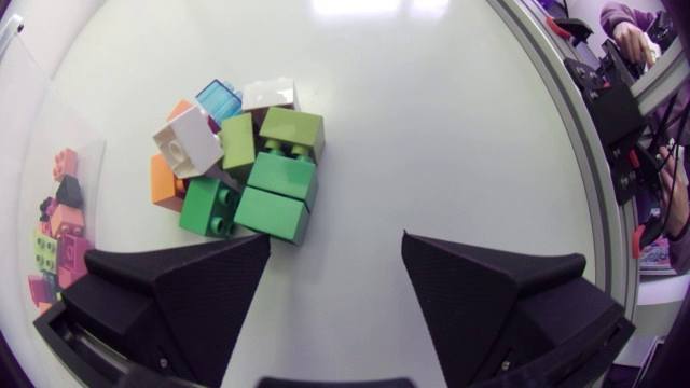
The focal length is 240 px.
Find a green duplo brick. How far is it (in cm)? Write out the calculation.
Position in the image: (274, 215)
Opposite edges: (267, 232), (279, 195)
Size in the image = √((279 - 267)² + (232 - 195)²) = 39 px
True size ≈ 1.9 cm
Distance from the camera = focal length × true size / size in the image = 240 × 1.9 / 39 = 11.7 cm
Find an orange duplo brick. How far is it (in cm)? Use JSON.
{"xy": [166, 184], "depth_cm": 11.9}
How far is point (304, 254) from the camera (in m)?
0.138
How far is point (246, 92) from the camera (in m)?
0.136
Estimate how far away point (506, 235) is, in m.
0.139
